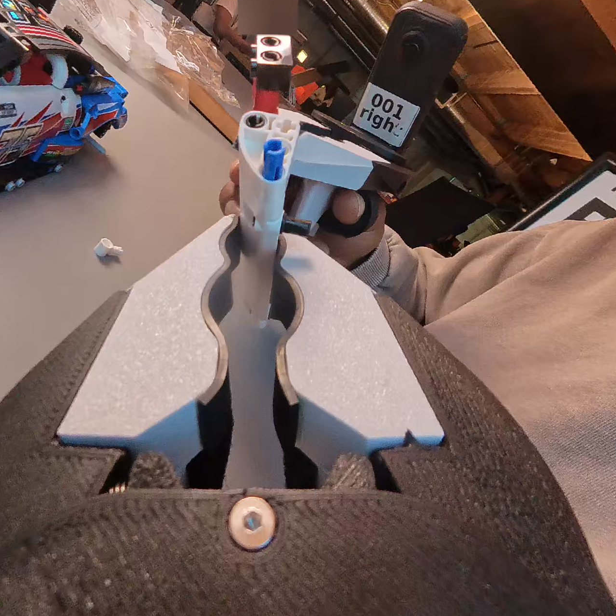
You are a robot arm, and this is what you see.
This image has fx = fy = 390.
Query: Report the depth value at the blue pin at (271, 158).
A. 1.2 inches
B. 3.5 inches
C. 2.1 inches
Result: B.
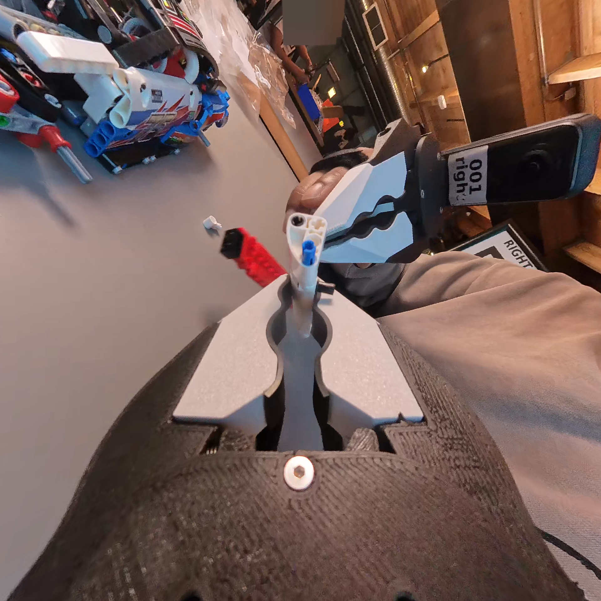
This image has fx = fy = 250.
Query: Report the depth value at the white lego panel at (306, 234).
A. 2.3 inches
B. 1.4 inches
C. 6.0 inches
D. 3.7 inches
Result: D.
